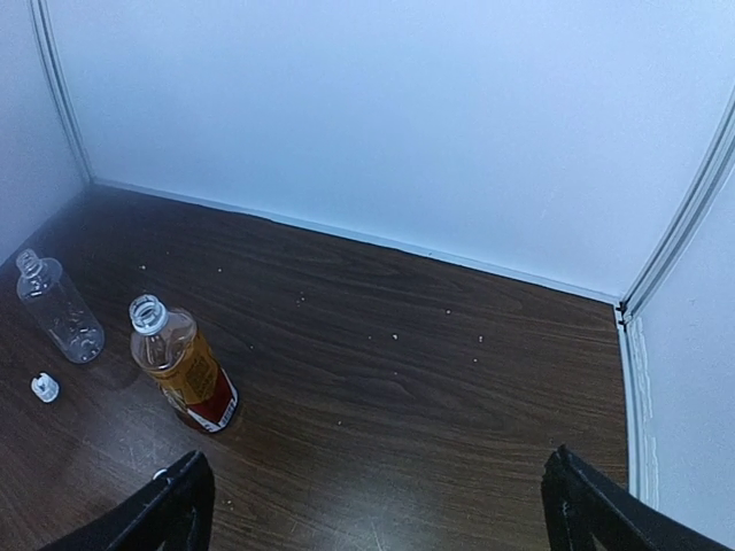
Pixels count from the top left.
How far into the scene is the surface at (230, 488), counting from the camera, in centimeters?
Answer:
~34.1 centimetres
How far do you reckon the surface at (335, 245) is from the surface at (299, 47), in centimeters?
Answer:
~30.4 centimetres
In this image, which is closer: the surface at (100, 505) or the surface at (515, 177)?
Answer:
the surface at (100, 505)
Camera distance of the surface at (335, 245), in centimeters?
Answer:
~61.2 centimetres
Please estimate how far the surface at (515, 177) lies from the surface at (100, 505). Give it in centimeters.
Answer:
~65.6 centimetres
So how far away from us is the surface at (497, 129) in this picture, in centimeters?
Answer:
~46.3 centimetres
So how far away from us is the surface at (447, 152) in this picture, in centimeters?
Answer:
~50.7 centimetres
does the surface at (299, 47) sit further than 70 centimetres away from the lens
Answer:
nope
